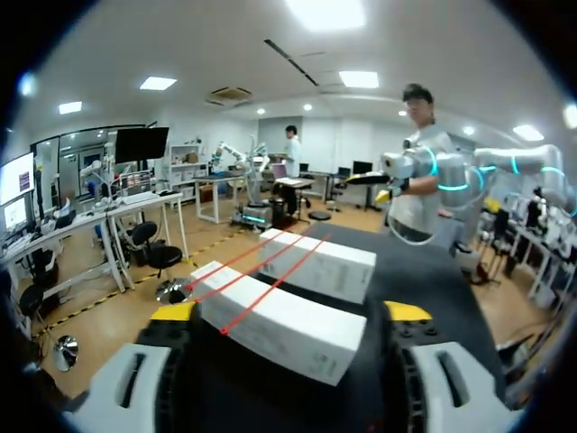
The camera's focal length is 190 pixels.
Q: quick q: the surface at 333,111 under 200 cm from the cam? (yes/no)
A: no
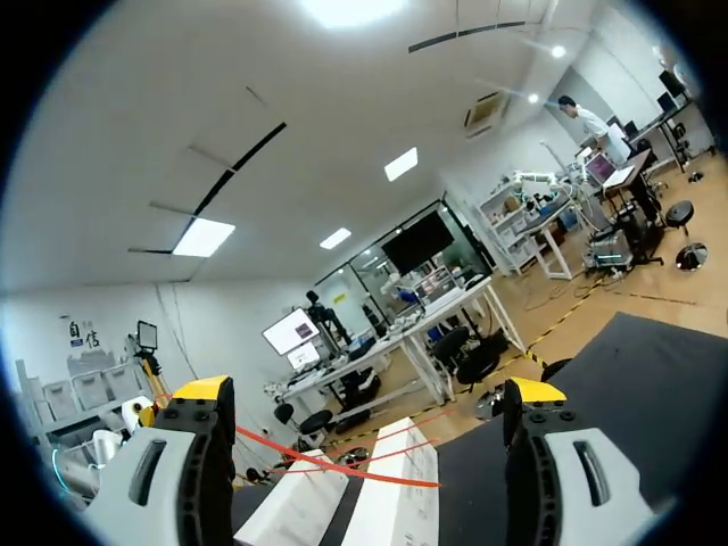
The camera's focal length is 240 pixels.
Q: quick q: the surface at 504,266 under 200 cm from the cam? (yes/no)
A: no
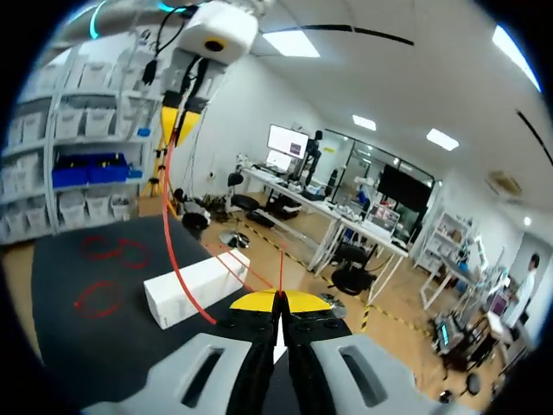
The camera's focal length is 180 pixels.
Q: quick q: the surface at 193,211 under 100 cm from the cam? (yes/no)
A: no
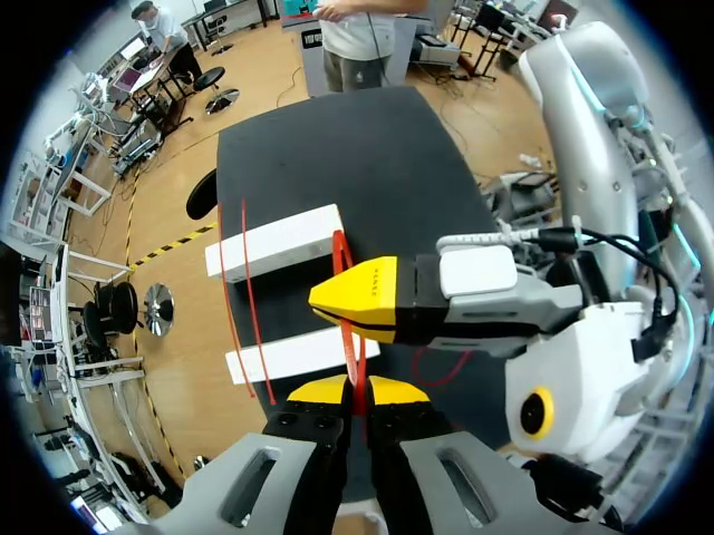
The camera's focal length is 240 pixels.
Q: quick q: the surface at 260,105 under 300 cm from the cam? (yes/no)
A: yes
